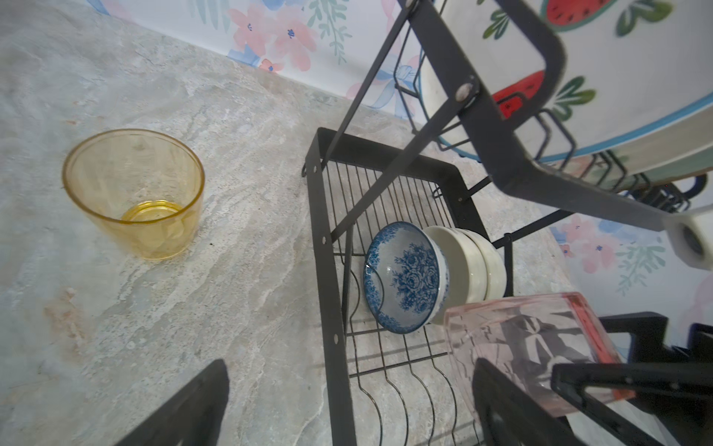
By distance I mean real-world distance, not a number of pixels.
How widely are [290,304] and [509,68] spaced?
0.28m

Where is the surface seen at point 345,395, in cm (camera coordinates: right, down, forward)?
(-0.5, 12.8, 20.5)

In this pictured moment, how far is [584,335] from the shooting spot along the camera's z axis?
150 millimetres

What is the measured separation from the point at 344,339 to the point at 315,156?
0.21 metres

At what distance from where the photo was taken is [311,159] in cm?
33.9

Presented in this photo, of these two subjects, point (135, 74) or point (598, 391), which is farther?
point (135, 74)

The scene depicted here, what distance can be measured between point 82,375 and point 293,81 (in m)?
0.50

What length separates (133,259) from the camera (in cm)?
23.8

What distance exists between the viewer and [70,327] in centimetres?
19.9

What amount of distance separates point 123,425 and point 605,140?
0.34 m

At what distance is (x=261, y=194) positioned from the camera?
33.2 centimetres

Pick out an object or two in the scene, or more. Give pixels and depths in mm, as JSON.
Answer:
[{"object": "white bowl", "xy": [472, 267], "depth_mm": 267}, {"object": "blue-patterned bowl", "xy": [404, 275], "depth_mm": 329}]

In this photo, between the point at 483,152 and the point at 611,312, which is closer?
the point at 483,152

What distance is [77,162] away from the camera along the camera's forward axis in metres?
0.18

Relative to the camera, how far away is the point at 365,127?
1.681 ft

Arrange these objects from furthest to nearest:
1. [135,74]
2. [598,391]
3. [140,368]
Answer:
[135,74], [140,368], [598,391]

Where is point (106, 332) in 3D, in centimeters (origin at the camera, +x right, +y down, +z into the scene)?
(-20.4, 8.0, 20.7)

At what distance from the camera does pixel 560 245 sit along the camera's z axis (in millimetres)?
705
